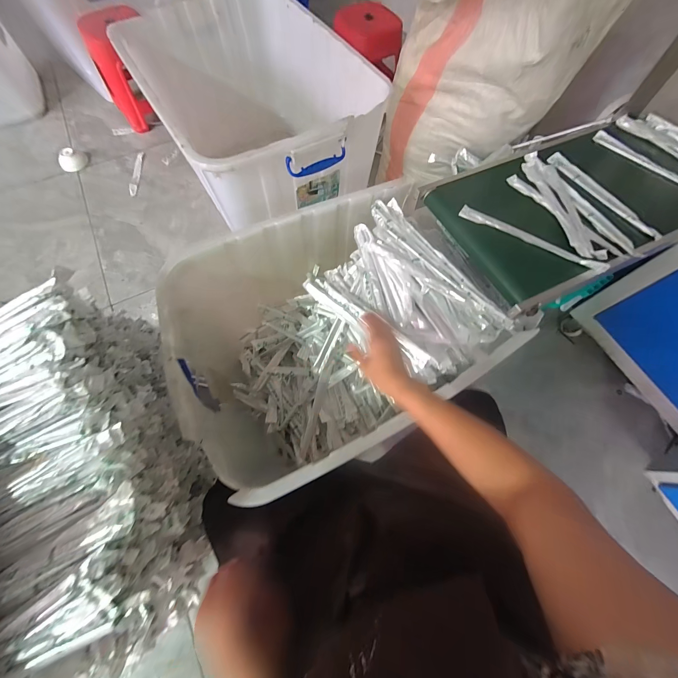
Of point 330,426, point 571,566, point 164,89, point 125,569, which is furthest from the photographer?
point 164,89

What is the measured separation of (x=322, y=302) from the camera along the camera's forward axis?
66.8 cm

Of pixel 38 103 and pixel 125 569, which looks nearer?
pixel 125 569

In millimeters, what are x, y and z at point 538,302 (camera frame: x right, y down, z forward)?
(372, -69, 533)

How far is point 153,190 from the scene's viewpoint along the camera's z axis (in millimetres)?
1264

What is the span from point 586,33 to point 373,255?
2.103 feet

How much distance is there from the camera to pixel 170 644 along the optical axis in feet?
2.332

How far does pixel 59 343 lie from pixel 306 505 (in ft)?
1.454

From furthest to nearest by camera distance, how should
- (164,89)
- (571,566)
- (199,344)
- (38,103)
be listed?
(38,103) → (164,89) → (199,344) → (571,566)

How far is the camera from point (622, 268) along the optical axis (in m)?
0.748

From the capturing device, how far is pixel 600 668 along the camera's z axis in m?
0.142

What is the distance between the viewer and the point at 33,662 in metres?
0.308

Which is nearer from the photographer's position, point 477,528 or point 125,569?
point 125,569

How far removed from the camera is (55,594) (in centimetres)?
30.7

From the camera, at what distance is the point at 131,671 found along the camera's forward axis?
68.1cm

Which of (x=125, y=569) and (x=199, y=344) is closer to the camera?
(x=125, y=569)

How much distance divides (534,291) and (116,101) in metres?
1.927

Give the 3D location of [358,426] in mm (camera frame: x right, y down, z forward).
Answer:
(51, 229, 745)

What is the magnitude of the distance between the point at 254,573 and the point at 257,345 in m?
0.443

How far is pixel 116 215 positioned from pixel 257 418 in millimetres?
1084

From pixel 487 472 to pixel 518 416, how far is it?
2.296 ft

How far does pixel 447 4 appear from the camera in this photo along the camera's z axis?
0.744 metres

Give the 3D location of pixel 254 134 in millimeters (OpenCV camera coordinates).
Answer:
(-372, -894, 1251)
